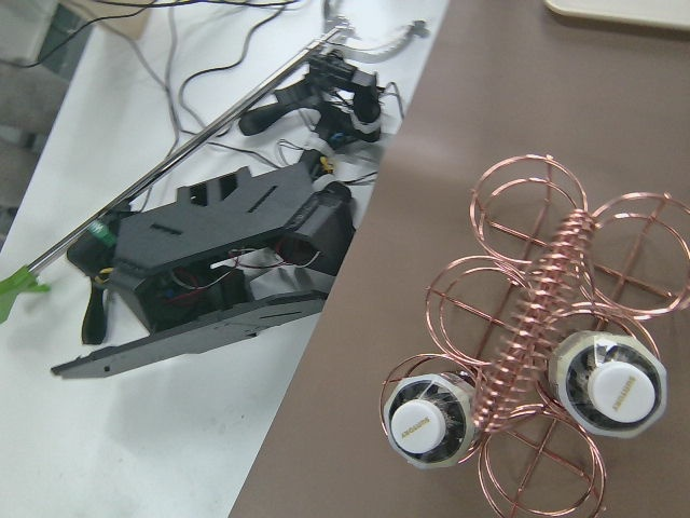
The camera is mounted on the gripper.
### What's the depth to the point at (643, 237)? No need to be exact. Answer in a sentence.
Along the camera's viewing axis, the point at (643, 237) is 430 mm out.

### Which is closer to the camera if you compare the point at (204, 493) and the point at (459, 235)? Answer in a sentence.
Comparing the point at (204, 493) with the point at (459, 235), the nearer to the camera is the point at (459, 235).

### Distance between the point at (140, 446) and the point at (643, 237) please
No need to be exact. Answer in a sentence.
The point at (643, 237) lies at a distance from the point at (140, 446) of about 672 mm.

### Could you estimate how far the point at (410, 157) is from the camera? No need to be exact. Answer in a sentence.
Along the camera's viewing axis, the point at (410, 157) is 507 mm out.

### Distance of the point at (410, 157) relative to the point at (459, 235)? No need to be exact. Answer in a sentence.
distance from the point at (459, 235) to the point at (410, 157) is roughly 95 mm

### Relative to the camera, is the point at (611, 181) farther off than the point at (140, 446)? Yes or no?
no

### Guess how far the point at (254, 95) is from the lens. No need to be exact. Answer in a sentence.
Relative to the camera, the point at (254, 95) sits at a depth of 650 mm.

